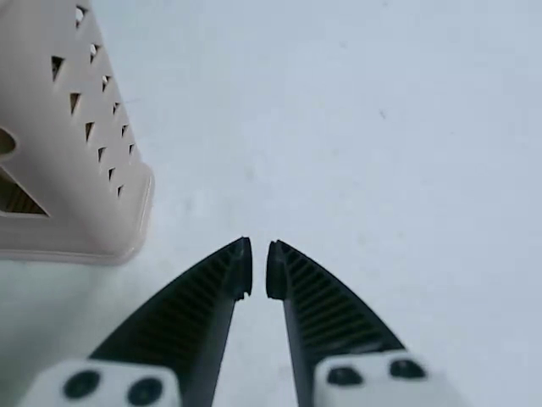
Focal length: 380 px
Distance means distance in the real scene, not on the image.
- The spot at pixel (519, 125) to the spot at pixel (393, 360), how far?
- Approximately 29 centimetres.
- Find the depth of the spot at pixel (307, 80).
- Approximately 31 centimetres.
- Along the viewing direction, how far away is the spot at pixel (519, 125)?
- It's about 30 centimetres away.
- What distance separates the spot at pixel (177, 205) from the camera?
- Approximately 25 centimetres.
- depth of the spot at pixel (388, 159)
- Roughly 27 centimetres.
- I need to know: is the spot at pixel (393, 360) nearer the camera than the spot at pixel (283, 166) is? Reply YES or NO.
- YES
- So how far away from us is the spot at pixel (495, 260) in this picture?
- The depth is 24 centimetres.
